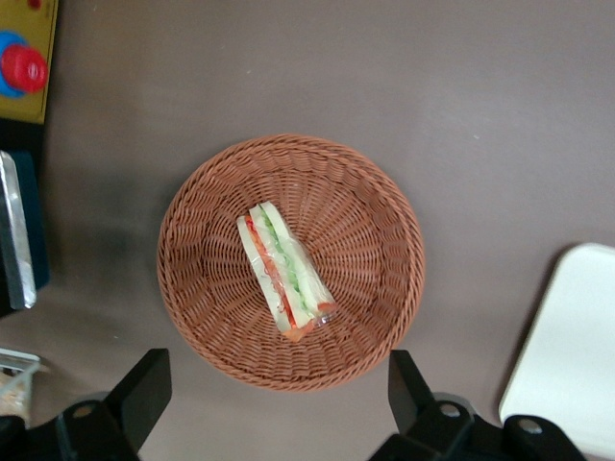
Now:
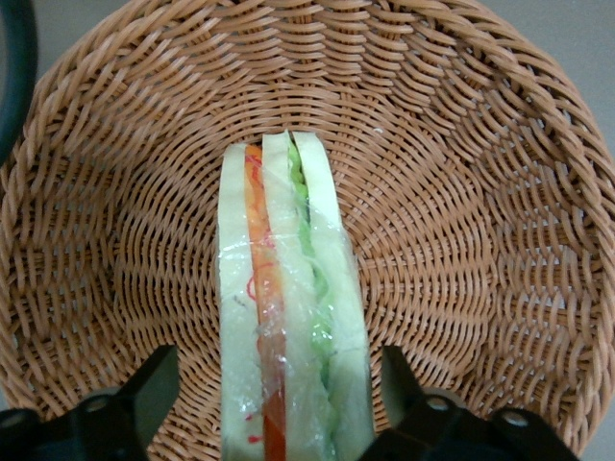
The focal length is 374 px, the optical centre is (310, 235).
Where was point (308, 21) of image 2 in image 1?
[248, 161]
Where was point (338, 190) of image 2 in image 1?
[290, 216]
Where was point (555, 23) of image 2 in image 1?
[354, 104]
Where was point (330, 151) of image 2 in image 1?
[279, 201]
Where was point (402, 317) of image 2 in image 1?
[340, 259]
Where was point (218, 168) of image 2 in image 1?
[236, 227]
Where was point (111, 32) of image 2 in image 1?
[179, 199]
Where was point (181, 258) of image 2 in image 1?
[236, 271]
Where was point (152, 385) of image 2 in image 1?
on the gripper
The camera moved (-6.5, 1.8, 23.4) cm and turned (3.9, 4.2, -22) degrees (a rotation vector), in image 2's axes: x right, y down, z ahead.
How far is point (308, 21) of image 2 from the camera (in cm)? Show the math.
Same point in image 1: (248, 161)
Lens distortion: small
With the camera's turn undone = (248, 161) rotated by (-3.9, -4.2, 22) degrees = (249, 163)
Shift in y = 163 − 21 = 142 px
Pixels from centre = 163 − 235 = -72 px
Depth = (focal length × move down − pixels from centre × move ahead) / shift = (374 × 1.8 − (-72) × 23.4) / 142 = (673.2 − (-1684.8)) / 142 = 2358 / 142 = 16.6 cm
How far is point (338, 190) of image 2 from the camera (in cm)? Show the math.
Same point in image 1: (290, 216)
Lens distortion: small
With the camera's turn undone = (290, 216) rotated by (-3.9, -4.2, 22) degrees = (267, 229)
Shift in x = 267 − 338 = -71 px
Pixels from centre = 267 − 310 = -43 px
Depth = (focal length × move right − pixels from centre × move ahead) / shift = (374 × (-6.5) − (-43) × 23.4) / (-71) = (-2431 − (-1006.2)) / (-71) = -1424.8 / (-71) = 20.1 cm
